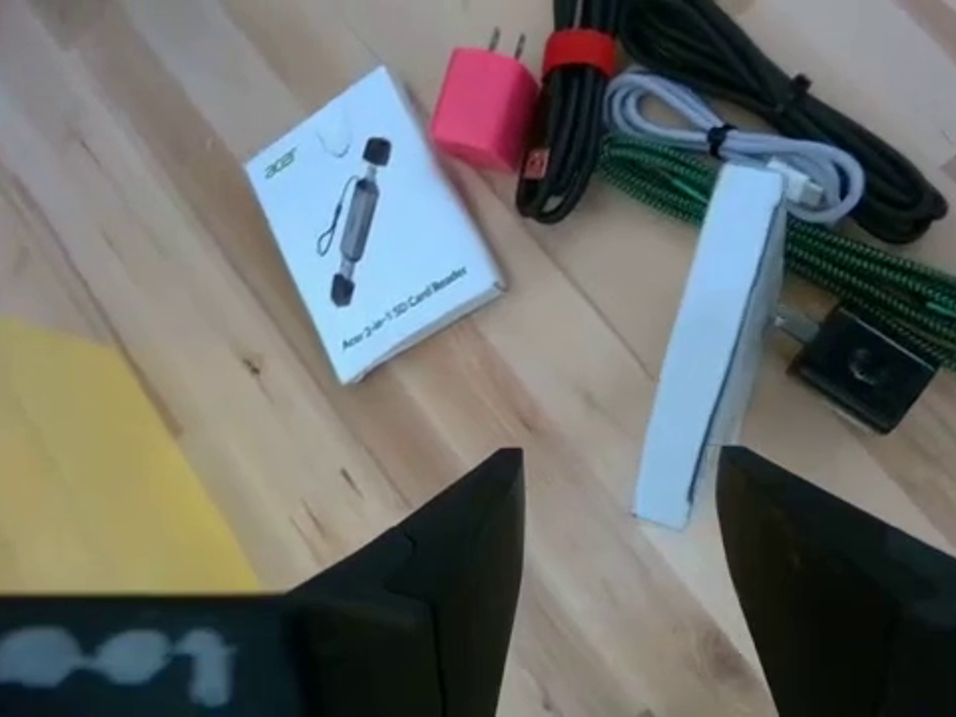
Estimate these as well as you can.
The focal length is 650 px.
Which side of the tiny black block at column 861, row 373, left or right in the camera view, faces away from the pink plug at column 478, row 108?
right

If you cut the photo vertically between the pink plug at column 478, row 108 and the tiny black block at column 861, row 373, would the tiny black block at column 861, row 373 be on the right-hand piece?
yes

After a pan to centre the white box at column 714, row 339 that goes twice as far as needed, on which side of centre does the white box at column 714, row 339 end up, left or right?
left

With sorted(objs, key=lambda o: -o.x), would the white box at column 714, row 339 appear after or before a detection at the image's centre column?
before

